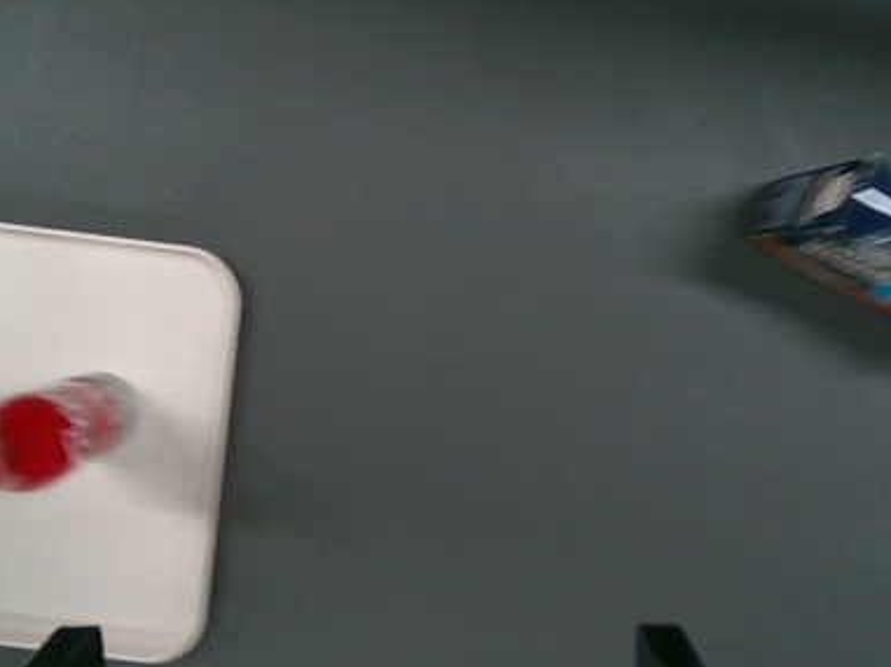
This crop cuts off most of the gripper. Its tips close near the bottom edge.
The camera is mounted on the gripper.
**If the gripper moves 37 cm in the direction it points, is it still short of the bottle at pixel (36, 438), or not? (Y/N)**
N.

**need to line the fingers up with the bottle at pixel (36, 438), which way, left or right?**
Left.

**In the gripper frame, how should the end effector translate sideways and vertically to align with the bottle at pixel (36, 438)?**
Left 17.7 cm and down 3.4 cm.

